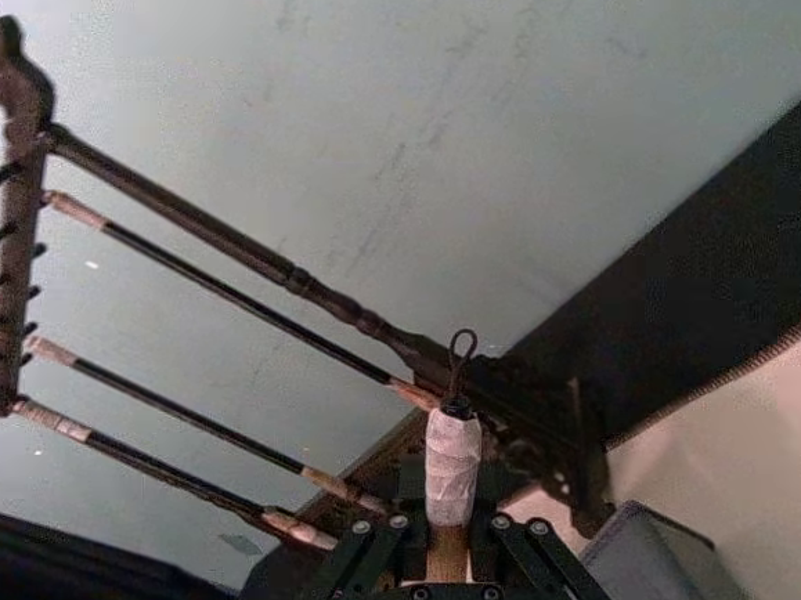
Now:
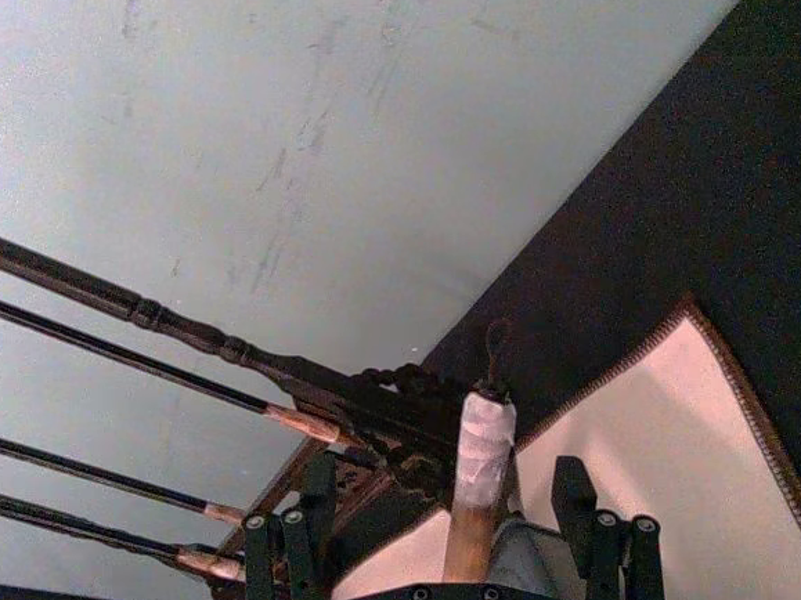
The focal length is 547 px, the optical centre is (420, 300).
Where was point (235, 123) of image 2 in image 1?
[364, 116]
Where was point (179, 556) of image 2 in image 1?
[263, 515]
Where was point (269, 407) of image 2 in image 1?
[392, 379]
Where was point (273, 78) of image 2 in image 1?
[407, 76]
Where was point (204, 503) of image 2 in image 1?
[301, 466]
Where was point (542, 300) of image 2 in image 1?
[639, 309]
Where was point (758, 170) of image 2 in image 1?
out of view
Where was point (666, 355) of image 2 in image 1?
[782, 368]
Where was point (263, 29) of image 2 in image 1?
[407, 31]
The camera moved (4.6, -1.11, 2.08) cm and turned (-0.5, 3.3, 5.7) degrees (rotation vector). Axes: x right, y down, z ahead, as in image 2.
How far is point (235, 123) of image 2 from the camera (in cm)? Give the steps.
Match in image 1: (364, 116)
Lens distortion: small
With the camera's turn undone = (364, 116) rotated by (0.5, -3.3, -5.7) degrees = (313, 117)
Shift in x = 313 - 235 = 78 px
Pixels from centre = 313 - 420 = -107 px
Depth = (focal length * move right - pixels from centre * move ahead) / shift = (547 * 4.6 - (-107) * 2.08) / 78 = (2516.2 - (-222.56)) / 78 = 2738.76 / 78 = 35.1 cm
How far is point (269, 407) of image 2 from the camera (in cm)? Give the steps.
Match in image 1: (392, 379)
Lens distortion: small
With the camera's turn undone = (392, 379) rotated by (0.5, -3.3, -5.7) degrees = (368, 378)
Shift in x = 368 - 269 = 99 px
Pixels from centre = 368 - 420 = -52 px
Depth = (focal length * move right - pixels from centre * move ahead) / shift = (547 * 4.6 - (-52) * 2.08) / 99 = (2516.2 - (-108.16)) / 99 = 2624.36 / 99 = 26.5 cm
